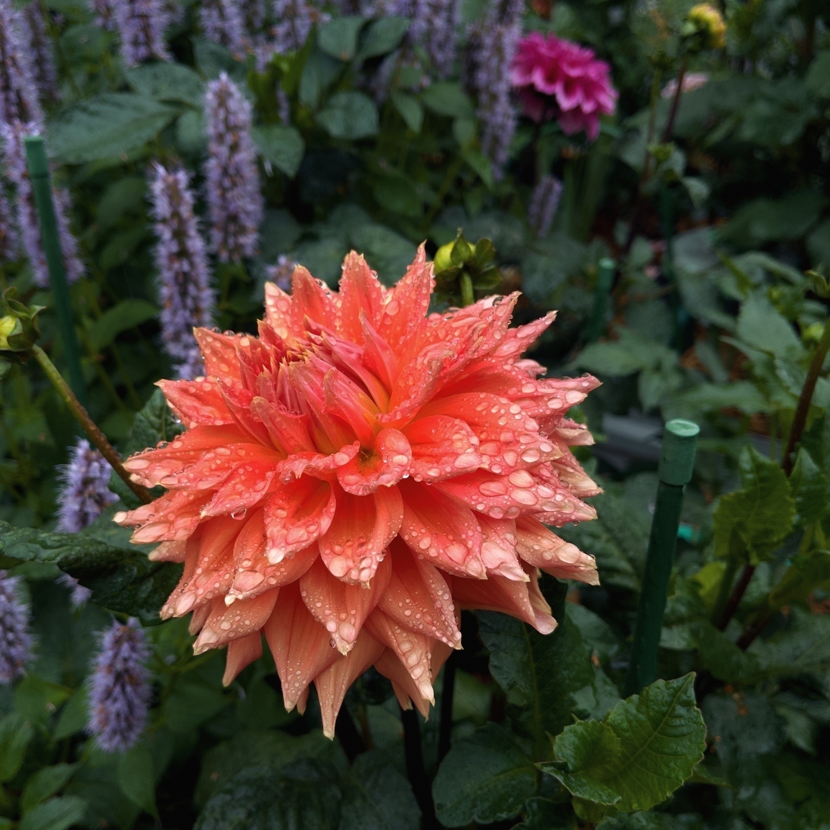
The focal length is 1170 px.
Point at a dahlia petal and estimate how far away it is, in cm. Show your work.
Position in the image: (296, 645)
Edges: (290, 583), (294, 706)
Size in pixels = sqrt((294 - 290)**2 + (706 - 583)**2) = 123 px
Actual size ~ 4.2 cm
Distance = focal length * actual size / size in pixels = 1170 * 4.2 / 123 = 40.0 cm
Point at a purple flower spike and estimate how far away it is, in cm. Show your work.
Position in the image: (179, 268)
Edges: (165, 168), (192, 378)
Size in pixels = sqrt((192 - 165)**2 + (378 - 168)**2) = 212 px
Actual size ~ 12.6 cm
Distance = focal length * actual size / size in pixels = 1170 * 12.6 / 212 = 69.5 cm
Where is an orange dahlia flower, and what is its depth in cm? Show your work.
Position in the image: (365, 483)
Edges: (163, 608), (592, 377)
Size in pixels = sqrt((592 - 163)**2 + (608 - 377)**2) = 487 px
Actual size ~ 17.0 cm
Distance = focal length * actual size / size in pixels = 1170 * 17.0 / 487 = 40.8 cm
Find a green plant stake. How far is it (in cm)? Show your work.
Position in the image: (662, 550)
Edges: (637, 692), (681, 419)
Size in pixels = sqrt((681 - 637)**2 + (692 - 419)**2) = 277 px
Actual size ~ 11.7 cm
Distance = focal length * actual size / size in pixels = 1170 * 11.7 / 277 = 49.4 cm
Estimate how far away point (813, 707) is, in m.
0.580
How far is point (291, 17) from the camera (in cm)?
89.3
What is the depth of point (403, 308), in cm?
44.4
